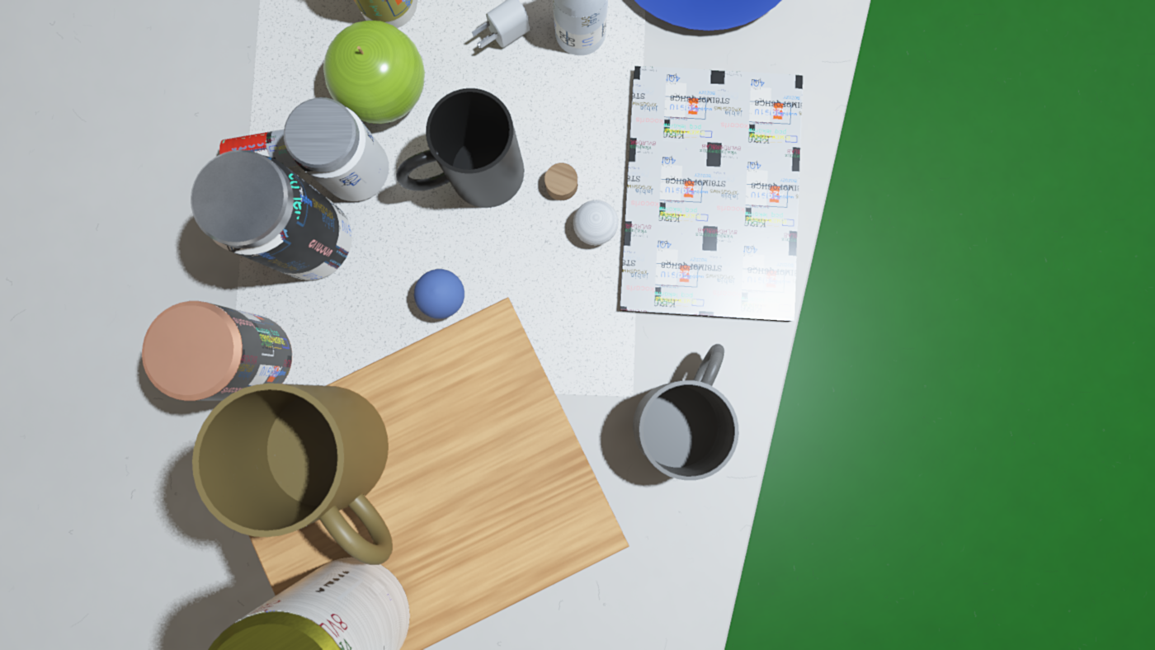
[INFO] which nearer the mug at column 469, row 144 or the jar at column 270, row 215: the jar
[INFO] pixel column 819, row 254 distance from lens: 58.4 in
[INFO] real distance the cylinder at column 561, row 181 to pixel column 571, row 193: 0.5 in
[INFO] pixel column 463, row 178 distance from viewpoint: 23.8 in
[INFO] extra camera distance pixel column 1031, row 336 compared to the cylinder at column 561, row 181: 31.0 in
